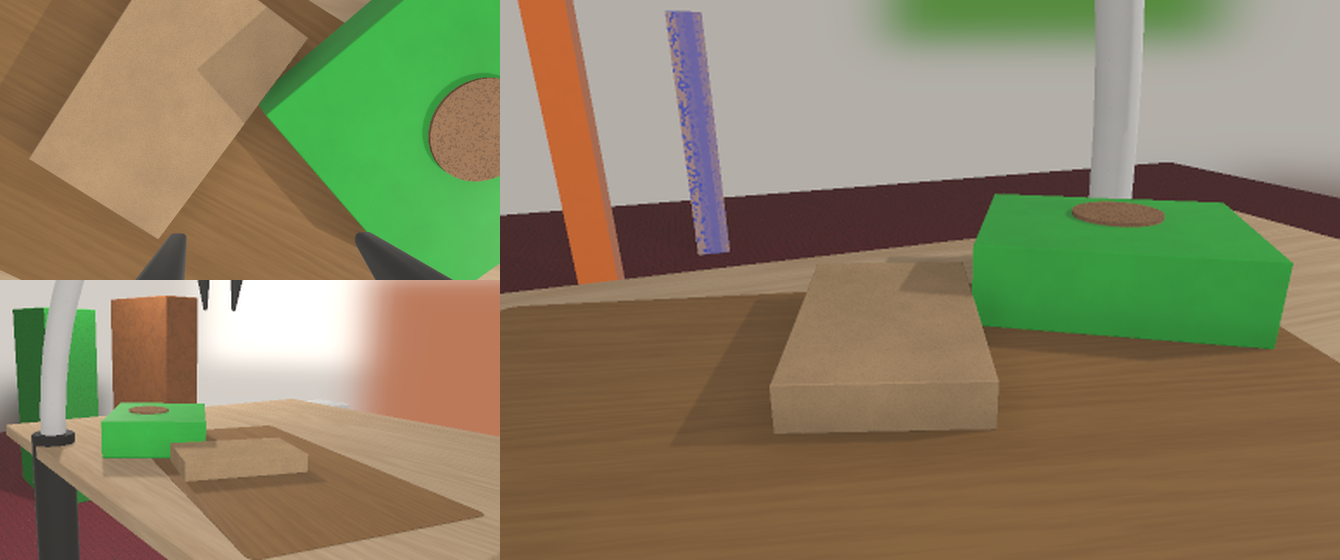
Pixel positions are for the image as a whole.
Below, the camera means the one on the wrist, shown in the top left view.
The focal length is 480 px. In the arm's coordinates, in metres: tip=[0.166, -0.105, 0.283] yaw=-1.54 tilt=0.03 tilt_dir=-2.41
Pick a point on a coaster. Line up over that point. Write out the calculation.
Coaster: pixel (482, 128)
Going straight down, the gripper lands at: (225, 106)
Error right in the picture: about 0.207 m
Error up in the picture: about -0.011 m
Picture right, in the arm's axes = (cos(yaw), sin(yaw)) = (cos(-1.54), sin(-1.54)) = (0.031, -1.000)
Picture up, in the arm's axes = (-sin(yaw), cos(yaw)) = (1.000, 0.031)
Move = error right * picture right + error up * picture up = 0.207 * (0.031, -1.000) + (-0.011) * (1.000, 0.031) = (-0.005, -0.207) m
Target = tip + move = (0.166, -0.105) + (-0.005, -0.207) = (0.161, -0.312) m
Distance to move = sqrt((-0.005)^2 + (-0.207)^2) = 0.207 m
Lined up before the move (within 0.02 m)? 0.207 >= 0.02, so no
